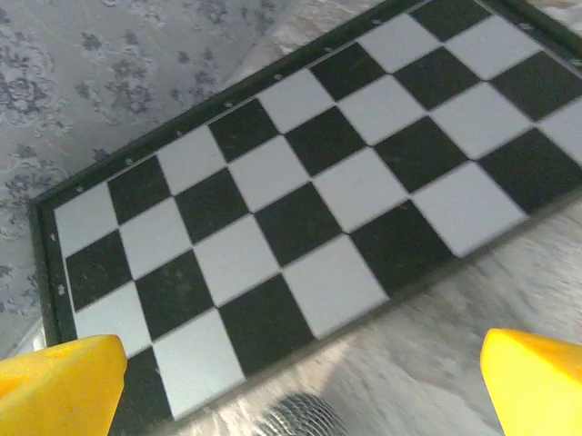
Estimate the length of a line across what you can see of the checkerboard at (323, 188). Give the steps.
Real size ≈ 33.8 cm
Endpoints: (59, 339), (564, 51)
Size in the image = √((564 − 59)² + (339 − 51)²) = 581 px
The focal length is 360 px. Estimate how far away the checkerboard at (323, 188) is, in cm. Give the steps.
Distance = focal length × real size / size in the image = 360 × 33.8 / 581 = 20.9 cm
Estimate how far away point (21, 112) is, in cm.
22.9
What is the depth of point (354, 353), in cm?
20.4
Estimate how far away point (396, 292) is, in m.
0.175
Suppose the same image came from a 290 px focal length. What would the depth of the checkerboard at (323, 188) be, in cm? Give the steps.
Distance = focal length × real size / size in the image = 290 × 33.8 / 581 = 16.9 cm
